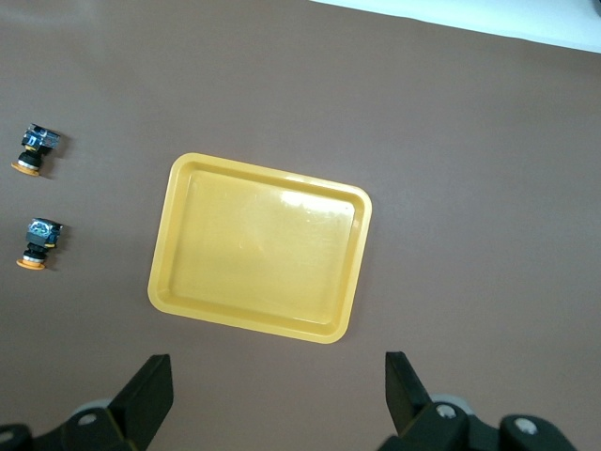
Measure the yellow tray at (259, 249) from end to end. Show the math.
Real size ≈ 32.9 cm
Edges: (160, 228), (359, 268)
Size in pixels = √((359 − 160)² + (268 − 228)²) = 203 px
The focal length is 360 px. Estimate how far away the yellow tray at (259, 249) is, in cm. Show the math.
Distance from the camera = focal length × real size ÷ size in pixels = 360 × 32.9 ÷ 203 = 58.3 cm
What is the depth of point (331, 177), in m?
0.615
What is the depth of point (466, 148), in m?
0.618
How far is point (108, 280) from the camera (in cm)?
61.2
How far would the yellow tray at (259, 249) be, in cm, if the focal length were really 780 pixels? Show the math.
Distance from the camera = focal length × real size ÷ size in pixels = 780 × 32.9 ÷ 203 = 126.4 cm
